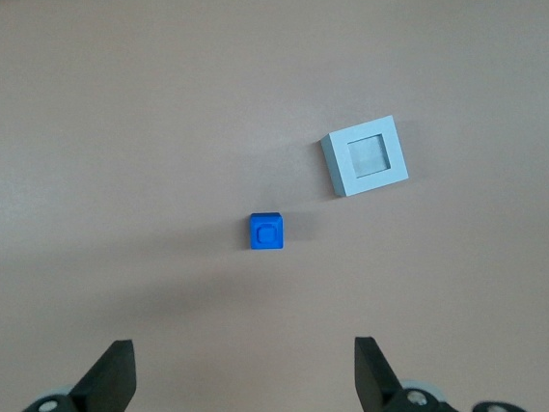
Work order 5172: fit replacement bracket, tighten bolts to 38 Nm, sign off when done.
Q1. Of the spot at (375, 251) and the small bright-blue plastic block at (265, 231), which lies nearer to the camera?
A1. the small bright-blue plastic block at (265, 231)

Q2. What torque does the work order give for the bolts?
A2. 38 Nm

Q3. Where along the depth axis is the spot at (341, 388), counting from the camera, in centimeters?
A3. 60.7 cm

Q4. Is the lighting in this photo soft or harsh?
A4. Fairly soft

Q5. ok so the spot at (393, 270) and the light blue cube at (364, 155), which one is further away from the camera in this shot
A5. the spot at (393, 270)

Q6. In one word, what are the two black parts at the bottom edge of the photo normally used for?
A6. Gripping

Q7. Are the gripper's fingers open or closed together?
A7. The gripper's fingers are open, with a wide gap between them.

